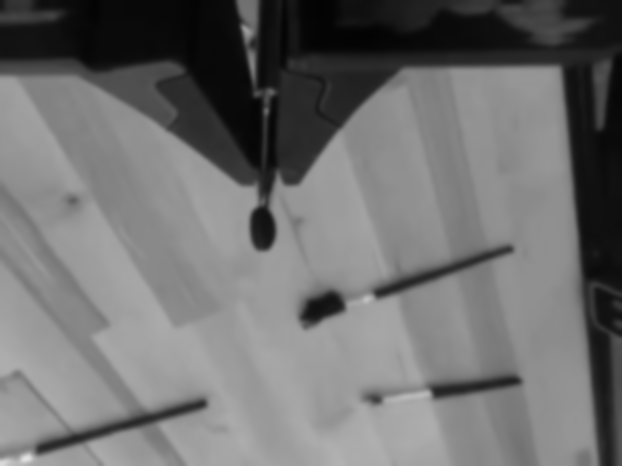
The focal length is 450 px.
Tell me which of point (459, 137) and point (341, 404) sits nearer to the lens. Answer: Point (459, 137) is the nearer one.
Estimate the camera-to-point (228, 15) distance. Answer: Around 8.0 centimeters.
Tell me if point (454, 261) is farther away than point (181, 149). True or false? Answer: True.
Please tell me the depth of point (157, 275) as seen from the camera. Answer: 25.5 centimeters from the camera.
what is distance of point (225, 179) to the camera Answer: About 24.6 centimeters.
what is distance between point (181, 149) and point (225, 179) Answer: Estimated: 2.8 centimeters.
